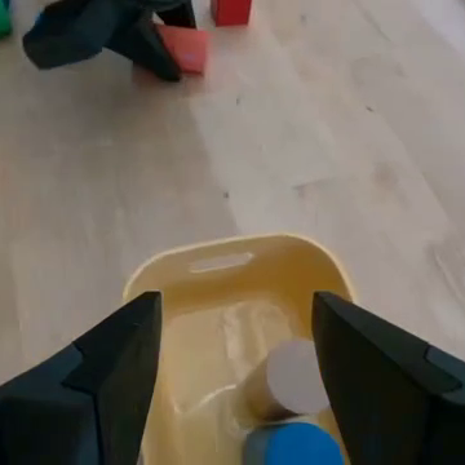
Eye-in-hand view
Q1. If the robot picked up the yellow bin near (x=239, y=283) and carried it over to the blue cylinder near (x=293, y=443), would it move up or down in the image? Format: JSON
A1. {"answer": "down"}

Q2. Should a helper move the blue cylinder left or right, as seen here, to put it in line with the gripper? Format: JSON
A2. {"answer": "left"}

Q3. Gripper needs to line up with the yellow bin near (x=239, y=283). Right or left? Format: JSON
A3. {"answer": "right"}

